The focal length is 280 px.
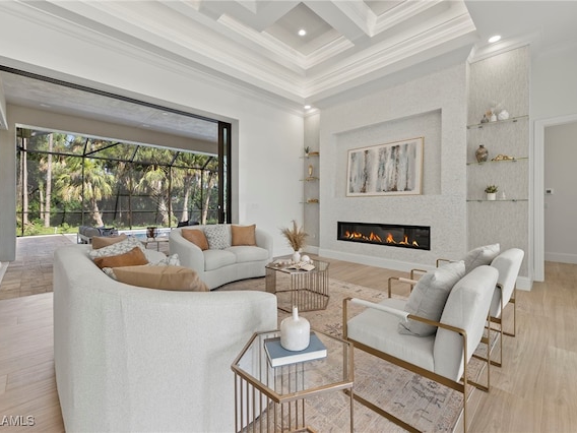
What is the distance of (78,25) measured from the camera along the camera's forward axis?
3.54m

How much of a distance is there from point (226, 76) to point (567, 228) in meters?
6.91

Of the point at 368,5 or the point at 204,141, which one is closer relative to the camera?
the point at 368,5

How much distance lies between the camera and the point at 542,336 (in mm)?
2505

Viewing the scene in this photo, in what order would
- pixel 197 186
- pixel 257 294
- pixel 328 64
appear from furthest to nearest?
1. pixel 197 186
2. pixel 328 64
3. pixel 257 294

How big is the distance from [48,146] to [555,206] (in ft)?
42.2

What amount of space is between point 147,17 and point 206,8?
895mm

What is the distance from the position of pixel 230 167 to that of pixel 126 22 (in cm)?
276

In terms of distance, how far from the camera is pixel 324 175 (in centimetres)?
624

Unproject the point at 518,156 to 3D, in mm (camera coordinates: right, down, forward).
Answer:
(3233, -848, 3982)

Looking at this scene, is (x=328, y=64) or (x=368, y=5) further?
(x=328, y=64)

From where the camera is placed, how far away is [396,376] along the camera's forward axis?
1.94 metres

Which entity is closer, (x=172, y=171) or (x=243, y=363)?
(x=243, y=363)

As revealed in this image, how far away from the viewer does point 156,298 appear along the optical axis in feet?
3.93

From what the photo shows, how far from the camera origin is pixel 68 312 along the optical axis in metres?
1.29

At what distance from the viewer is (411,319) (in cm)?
151

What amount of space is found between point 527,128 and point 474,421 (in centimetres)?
399

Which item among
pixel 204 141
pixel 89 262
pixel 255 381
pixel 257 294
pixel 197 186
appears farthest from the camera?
pixel 197 186

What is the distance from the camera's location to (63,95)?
541 centimetres

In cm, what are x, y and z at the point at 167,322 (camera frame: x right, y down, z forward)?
(-51, 44, 119)

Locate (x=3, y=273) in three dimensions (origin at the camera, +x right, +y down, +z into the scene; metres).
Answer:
(-4.61, 0.93, 4.61)

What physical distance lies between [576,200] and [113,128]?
10.3m

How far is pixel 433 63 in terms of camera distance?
4383 millimetres
